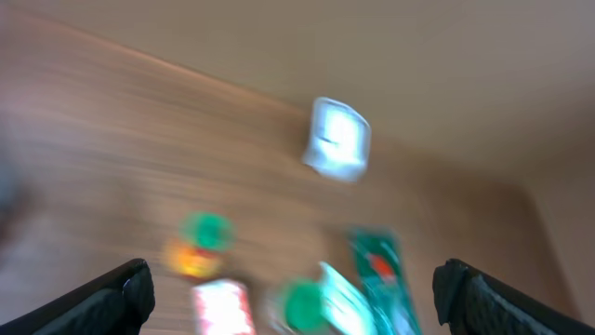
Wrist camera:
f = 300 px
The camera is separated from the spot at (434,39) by 524 millimetres.
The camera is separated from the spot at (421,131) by 733 millimetres.
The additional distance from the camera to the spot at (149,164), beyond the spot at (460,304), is 410 millimetres.
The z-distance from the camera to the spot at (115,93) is 532 millimetres.
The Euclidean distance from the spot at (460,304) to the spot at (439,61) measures 576 millimetres.
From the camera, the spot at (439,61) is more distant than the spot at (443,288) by 467 millimetres.
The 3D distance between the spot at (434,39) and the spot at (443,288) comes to 539 millimetres.
